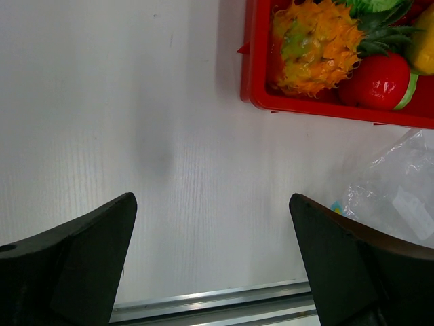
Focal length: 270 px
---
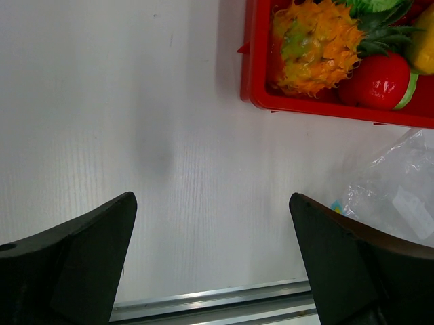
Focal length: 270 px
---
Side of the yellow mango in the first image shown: right.
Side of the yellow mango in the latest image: right.
